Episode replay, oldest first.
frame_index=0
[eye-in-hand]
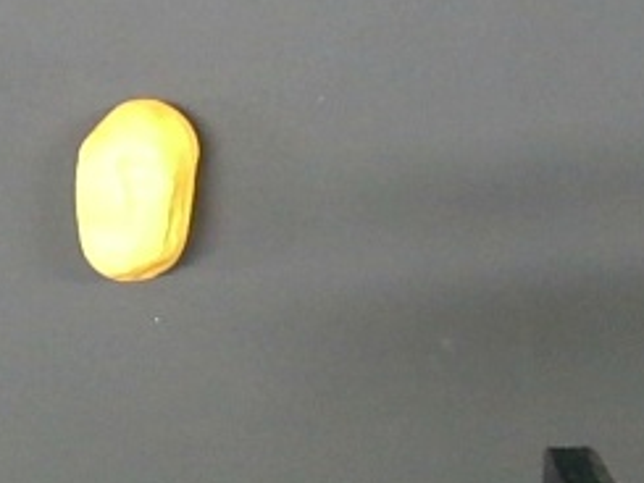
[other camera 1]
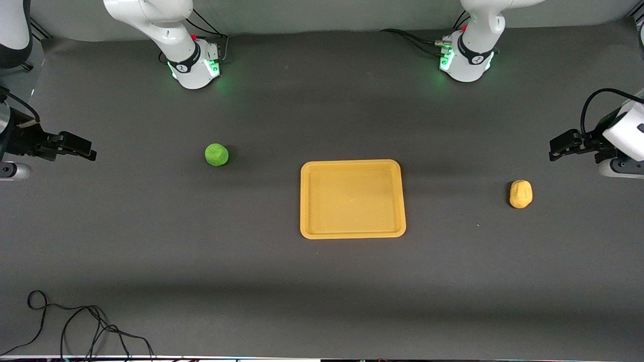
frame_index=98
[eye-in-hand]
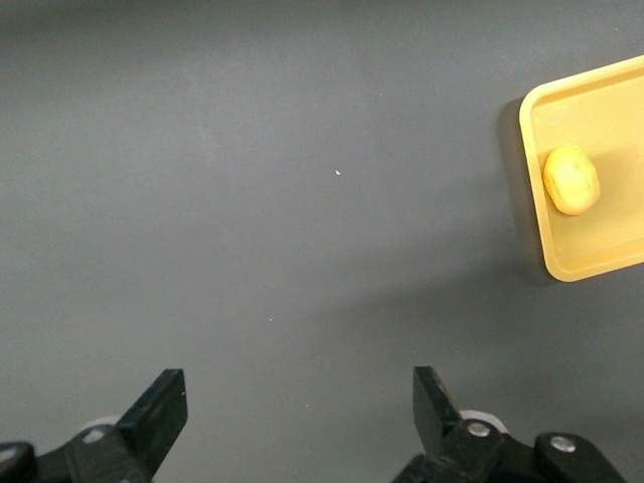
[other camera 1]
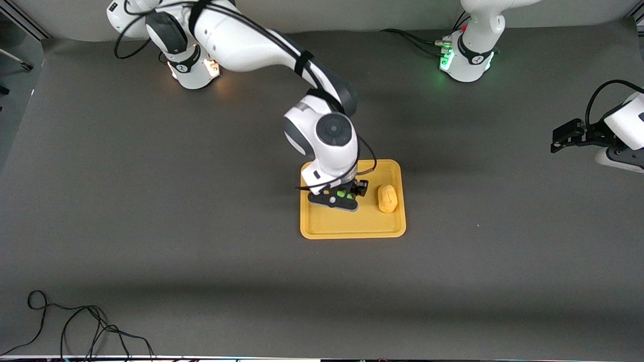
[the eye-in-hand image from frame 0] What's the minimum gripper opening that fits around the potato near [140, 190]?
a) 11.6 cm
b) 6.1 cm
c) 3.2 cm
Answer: b) 6.1 cm
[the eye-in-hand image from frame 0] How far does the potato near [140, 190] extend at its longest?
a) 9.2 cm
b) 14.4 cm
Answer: a) 9.2 cm
